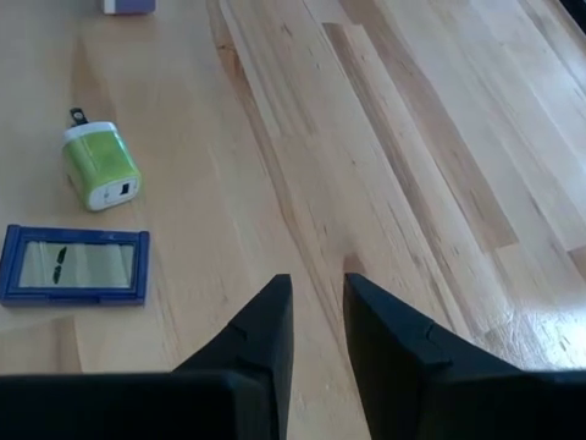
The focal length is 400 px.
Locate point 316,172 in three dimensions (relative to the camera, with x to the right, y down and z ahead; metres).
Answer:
(0.016, -0.032, 0.271)

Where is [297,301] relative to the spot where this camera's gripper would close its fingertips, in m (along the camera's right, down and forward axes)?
(-0.007, 0.028, 0.117)

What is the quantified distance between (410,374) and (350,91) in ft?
0.937

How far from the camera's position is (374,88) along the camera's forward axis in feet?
1.080

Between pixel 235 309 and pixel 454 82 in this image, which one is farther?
pixel 454 82

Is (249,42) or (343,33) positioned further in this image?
(343,33)

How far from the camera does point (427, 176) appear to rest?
1.001ft

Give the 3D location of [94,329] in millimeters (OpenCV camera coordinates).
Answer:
(-93, 51, 185)

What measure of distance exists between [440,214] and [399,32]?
194 mm

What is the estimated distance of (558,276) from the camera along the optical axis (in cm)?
30.7

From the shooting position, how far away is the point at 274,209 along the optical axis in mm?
246

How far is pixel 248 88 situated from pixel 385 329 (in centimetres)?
24.2

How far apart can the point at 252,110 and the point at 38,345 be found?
0.610ft

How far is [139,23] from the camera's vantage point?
273mm

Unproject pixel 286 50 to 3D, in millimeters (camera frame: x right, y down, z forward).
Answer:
(-5, -133, 312)

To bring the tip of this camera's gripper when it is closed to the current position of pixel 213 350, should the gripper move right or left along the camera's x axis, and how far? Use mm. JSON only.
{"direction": "left", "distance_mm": 22}

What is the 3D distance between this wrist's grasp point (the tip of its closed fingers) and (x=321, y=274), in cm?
13.0

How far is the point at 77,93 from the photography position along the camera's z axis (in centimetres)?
23.4

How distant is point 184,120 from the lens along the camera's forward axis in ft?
0.827

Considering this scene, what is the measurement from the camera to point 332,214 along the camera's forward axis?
0.854 feet

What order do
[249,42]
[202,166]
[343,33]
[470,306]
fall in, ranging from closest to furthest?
[202,166] < [470,306] < [249,42] < [343,33]

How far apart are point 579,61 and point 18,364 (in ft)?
2.014

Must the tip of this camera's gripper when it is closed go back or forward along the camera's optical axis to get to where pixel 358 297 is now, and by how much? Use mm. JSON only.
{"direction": "back", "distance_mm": 20}

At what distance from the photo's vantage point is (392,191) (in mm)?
287

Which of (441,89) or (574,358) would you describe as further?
(441,89)

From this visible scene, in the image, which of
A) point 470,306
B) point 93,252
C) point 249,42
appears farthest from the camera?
point 249,42

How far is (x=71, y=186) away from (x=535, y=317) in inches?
12.22
